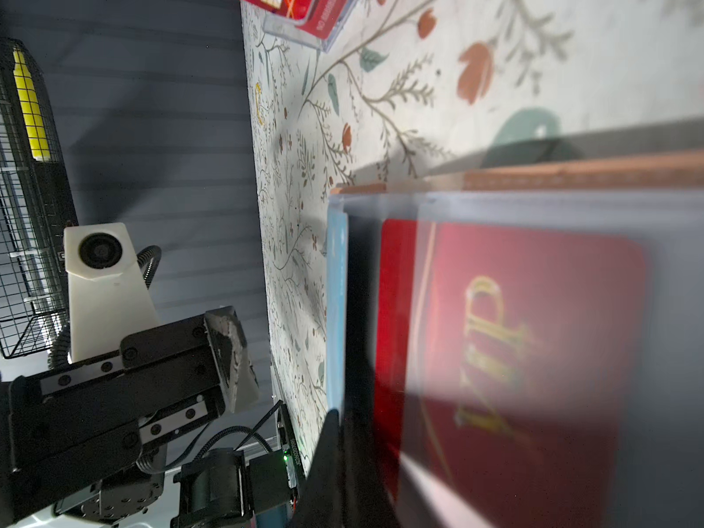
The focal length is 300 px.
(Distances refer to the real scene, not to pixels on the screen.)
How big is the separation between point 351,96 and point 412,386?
110mm

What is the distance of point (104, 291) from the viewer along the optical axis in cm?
19.2

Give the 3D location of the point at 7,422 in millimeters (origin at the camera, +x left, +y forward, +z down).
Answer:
(175, 147, 75)

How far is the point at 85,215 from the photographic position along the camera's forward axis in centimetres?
51.0

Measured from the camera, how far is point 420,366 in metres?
0.082

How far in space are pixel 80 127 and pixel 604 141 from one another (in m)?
0.685

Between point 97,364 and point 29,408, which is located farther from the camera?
point 97,364

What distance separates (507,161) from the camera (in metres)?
0.061

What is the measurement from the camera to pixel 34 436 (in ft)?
0.506

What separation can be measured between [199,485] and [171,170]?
1.572 ft

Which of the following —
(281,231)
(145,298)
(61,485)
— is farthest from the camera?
(281,231)

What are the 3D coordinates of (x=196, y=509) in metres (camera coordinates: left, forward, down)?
(0.185, 0.353, 0.273)

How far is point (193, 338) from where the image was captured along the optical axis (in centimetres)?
20.5

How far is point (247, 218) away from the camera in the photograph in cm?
61.3

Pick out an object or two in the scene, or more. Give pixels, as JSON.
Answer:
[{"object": "red credit card", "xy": [509, 366]}]

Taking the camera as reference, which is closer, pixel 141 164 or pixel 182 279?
pixel 141 164

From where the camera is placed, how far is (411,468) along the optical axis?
8.7 centimetres
